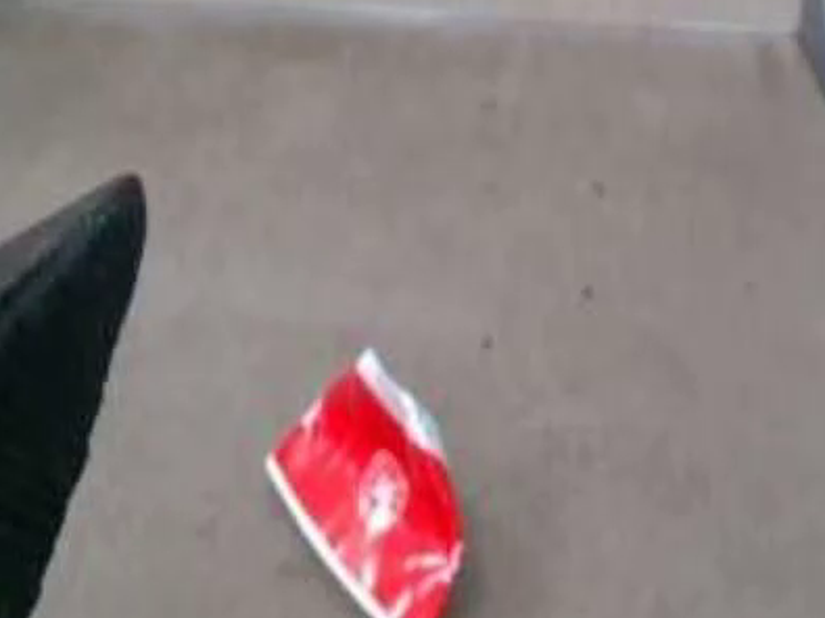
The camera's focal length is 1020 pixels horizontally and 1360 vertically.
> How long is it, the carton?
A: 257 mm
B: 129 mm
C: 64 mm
B: 129 mm
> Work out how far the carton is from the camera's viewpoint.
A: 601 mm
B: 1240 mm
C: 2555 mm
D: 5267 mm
A: 601 mm
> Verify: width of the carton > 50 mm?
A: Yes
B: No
A: Yes
